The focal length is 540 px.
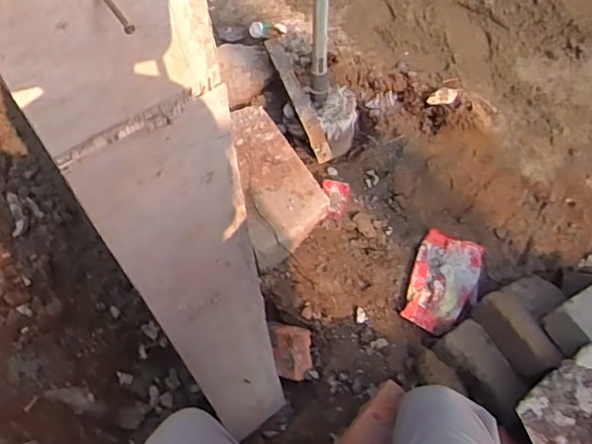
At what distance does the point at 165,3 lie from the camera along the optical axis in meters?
0.30

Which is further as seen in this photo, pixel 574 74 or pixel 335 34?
pixel 335 34

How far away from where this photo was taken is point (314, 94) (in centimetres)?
122.1

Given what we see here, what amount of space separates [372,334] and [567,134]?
2.003 feet

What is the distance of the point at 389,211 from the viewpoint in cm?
119.1

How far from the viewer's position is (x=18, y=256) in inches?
39.97

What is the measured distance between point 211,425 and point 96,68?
18.90 inches

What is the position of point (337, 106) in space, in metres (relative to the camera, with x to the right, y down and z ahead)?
(0.096, -0.265, 1.229)

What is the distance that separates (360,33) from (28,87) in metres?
1.26

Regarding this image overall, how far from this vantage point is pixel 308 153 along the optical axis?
128.0 cm

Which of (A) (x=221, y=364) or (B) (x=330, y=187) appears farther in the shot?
(B) (x=330, y=187)

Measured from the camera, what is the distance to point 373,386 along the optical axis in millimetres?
973

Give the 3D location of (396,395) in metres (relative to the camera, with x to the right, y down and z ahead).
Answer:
(0.171, 0.295, 0.915)

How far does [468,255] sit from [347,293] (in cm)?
26.3

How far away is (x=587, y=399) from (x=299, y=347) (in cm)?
48.8

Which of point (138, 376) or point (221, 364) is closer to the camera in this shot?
point (221, 364)

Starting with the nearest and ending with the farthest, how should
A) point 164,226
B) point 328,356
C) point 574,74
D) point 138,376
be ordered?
point 164,226
point 138,376
point 328,356
point 574,74

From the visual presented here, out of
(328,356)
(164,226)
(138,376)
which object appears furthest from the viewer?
(328,356)

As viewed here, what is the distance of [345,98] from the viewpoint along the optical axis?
124.4 cm

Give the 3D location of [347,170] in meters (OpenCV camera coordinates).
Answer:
(0.120, -0.121, 1.255)

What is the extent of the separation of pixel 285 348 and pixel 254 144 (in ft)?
1.46

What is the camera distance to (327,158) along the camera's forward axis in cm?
116.9

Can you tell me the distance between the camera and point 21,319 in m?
0.94
